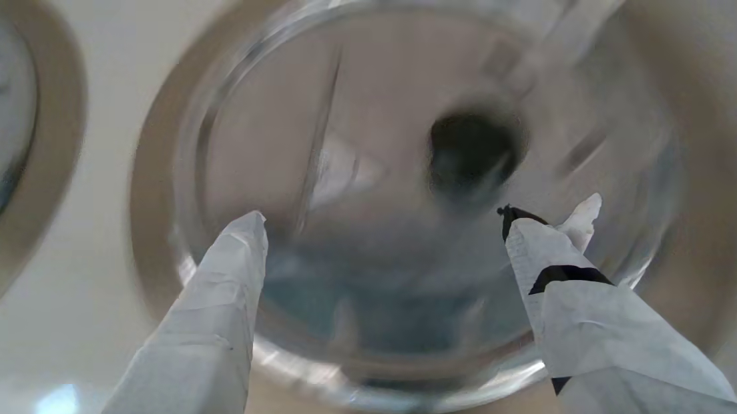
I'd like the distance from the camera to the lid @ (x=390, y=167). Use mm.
approx. 229 millimetres
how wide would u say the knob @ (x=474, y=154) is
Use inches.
approx. 1.8 inches
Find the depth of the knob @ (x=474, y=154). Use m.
approx. 0.225 metres
